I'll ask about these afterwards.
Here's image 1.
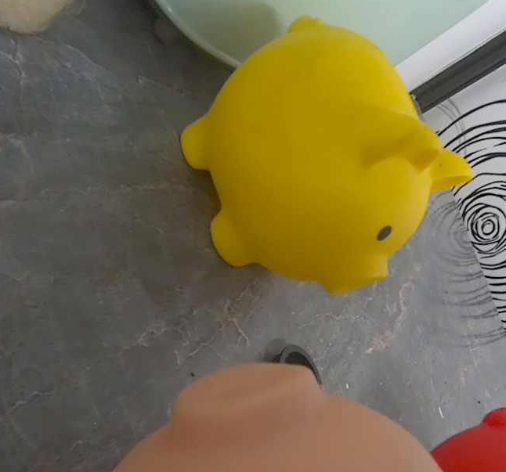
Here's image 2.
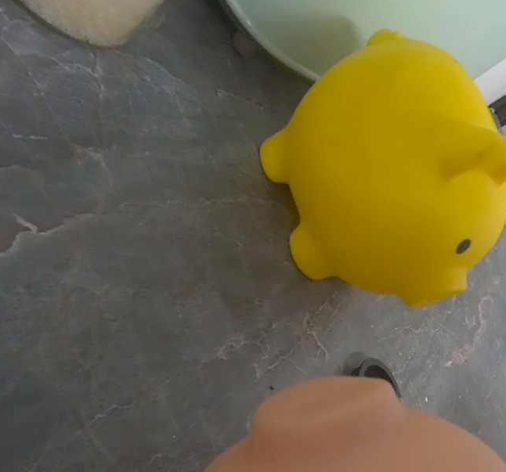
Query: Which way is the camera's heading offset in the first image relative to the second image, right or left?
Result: right
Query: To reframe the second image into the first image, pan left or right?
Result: right
